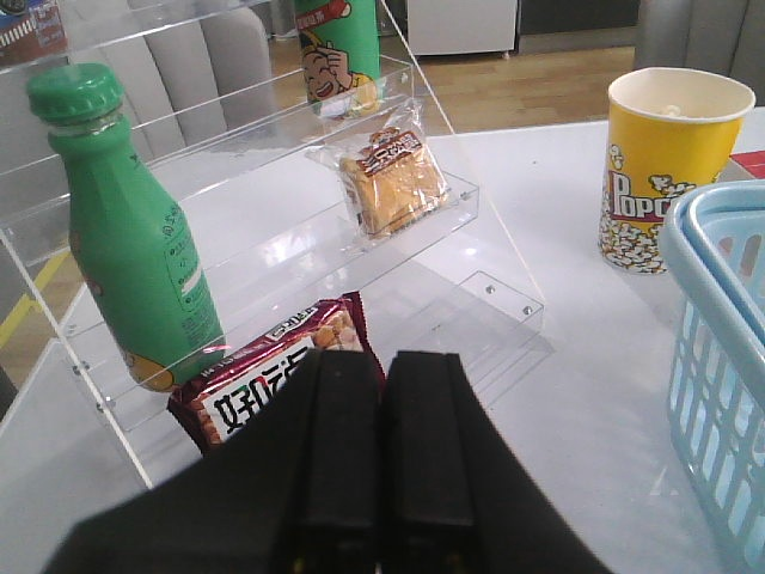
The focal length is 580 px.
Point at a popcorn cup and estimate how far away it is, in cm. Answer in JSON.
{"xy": [675, 118], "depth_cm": 49.0}
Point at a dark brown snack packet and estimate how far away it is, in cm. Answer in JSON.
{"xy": [213, 405], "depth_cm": 35.9}
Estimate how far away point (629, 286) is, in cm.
59.2
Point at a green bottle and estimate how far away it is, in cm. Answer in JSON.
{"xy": [132, 244], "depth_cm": 32.8}
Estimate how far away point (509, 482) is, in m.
0.08
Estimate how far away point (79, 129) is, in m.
0.29
